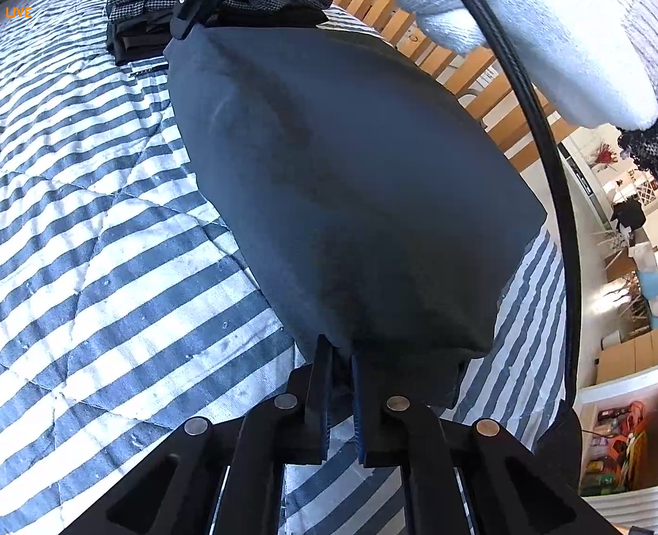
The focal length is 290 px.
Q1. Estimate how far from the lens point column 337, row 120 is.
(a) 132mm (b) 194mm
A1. a

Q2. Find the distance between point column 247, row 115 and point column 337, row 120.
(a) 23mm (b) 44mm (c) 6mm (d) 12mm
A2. b

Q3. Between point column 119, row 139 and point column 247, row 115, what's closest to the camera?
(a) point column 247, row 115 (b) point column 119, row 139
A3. a

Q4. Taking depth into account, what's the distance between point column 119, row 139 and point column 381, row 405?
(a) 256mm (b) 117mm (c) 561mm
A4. a

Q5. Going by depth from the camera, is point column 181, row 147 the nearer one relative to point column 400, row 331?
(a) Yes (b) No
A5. b

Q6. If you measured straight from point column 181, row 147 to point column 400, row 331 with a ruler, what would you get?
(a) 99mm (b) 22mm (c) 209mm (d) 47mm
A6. c

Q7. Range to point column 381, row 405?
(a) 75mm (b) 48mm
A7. a

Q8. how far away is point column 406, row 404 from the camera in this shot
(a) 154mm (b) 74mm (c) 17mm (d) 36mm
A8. b

